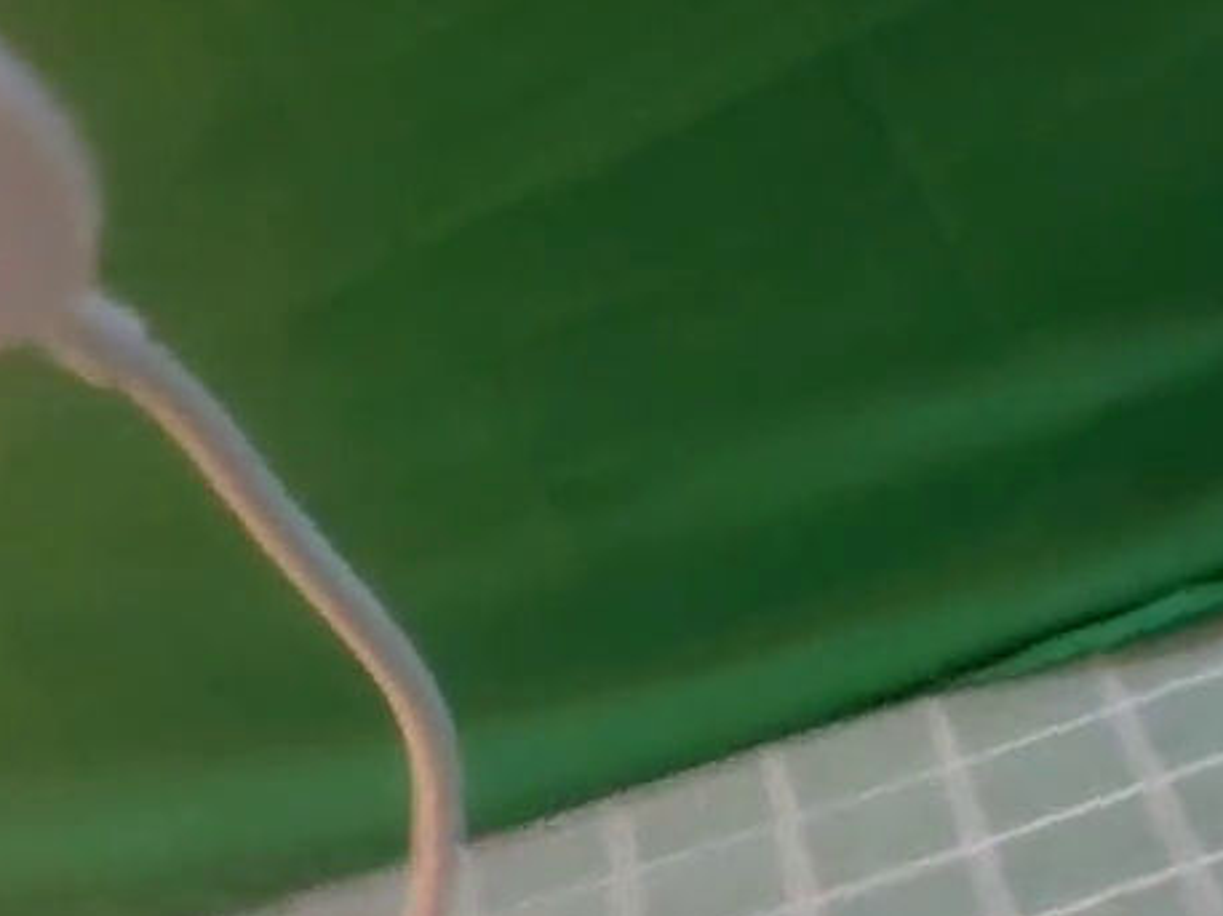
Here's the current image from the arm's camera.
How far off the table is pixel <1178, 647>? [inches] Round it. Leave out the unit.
0

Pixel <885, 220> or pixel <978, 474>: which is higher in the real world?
pixel <885, 220>

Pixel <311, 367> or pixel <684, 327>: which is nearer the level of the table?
pixel <684, 327>

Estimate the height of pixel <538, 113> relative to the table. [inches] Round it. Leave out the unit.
7

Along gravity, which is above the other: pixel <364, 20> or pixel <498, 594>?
pixel <364, 20>

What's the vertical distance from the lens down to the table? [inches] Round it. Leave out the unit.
15

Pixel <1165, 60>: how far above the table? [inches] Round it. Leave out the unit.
6

